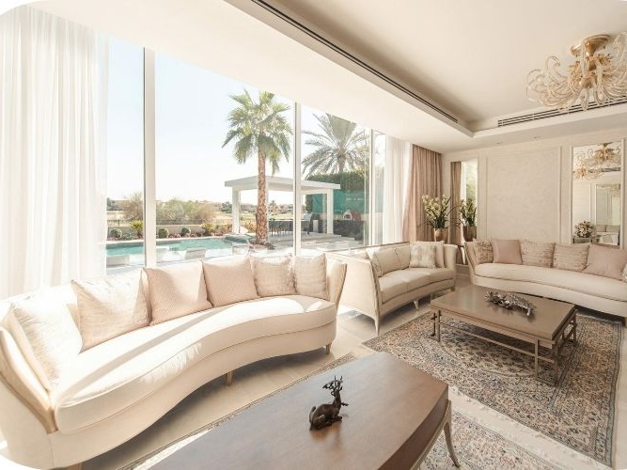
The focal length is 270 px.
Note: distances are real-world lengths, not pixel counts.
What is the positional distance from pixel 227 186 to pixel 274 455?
9.30 ft

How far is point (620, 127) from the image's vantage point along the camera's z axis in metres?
3.69

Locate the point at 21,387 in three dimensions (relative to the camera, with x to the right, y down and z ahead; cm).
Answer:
(-125, 66, 129)

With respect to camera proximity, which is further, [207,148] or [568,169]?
[568,169]

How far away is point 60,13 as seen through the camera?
2.00m

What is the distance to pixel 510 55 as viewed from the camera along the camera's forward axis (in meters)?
2.65

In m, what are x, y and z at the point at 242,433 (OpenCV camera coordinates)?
(-0.27, 0.78, 1.11)

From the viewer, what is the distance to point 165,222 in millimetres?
2906

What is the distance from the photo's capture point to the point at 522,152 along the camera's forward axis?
15.3 feet

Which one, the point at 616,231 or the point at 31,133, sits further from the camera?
the point at 616,231

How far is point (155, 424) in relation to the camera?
1793 millimetres

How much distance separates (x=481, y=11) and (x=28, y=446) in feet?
12.5

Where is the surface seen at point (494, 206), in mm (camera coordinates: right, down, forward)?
(3523, -554, 5034)

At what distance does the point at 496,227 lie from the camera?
5.03 meters

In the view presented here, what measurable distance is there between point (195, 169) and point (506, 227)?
528 cm

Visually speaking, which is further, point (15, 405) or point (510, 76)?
point (510, 76)

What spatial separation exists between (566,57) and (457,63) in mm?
1050

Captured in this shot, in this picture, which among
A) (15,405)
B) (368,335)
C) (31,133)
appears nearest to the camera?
(15,405)

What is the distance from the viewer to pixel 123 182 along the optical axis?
263 cm

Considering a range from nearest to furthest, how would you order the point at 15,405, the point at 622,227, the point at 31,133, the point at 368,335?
the point at 15,405, the point at 31,133, the point at 368,335, the point at 622,227

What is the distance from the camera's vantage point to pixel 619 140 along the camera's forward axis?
3722mm

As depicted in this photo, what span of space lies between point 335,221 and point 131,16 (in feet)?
10.9

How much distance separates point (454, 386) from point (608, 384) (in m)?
1.16
